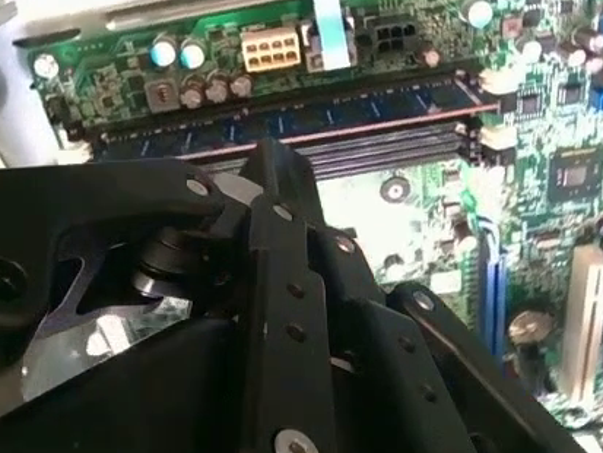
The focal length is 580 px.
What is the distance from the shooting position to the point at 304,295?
0.305 ft

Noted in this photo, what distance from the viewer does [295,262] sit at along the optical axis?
103 mm

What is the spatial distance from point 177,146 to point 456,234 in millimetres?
125

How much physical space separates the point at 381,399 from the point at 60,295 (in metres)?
0.052

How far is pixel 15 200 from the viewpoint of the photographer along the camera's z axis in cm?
8.0

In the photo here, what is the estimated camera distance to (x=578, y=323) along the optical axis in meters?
0.263

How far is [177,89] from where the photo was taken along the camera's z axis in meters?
0.194

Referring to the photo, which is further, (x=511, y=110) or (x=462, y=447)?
(x=511, y=110)

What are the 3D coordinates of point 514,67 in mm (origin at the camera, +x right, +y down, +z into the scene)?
(76, -57, 209)

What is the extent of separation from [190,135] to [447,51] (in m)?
0.095

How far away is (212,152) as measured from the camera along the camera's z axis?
179 millimetres

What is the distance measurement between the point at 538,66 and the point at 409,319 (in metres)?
0.146

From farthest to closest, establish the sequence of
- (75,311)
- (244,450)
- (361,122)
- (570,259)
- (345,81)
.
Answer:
(570,259), (345,81), (361,122), (75,311), (244,450)

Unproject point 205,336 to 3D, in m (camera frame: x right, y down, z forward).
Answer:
(-0.014, 0.016, 0.084)

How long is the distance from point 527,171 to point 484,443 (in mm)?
157

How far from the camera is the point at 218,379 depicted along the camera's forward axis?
79 mm

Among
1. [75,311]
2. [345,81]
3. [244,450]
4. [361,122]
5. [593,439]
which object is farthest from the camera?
[593,439]

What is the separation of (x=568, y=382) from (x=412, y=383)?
0.775 feet

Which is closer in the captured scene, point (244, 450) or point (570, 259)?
point (244, 450)

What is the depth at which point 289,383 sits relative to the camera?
0.073 metres

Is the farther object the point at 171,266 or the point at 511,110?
the point at 511,110

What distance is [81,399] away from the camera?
0.065 meters

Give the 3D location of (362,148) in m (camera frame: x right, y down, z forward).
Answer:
(0.022, -0.029, 0.214)
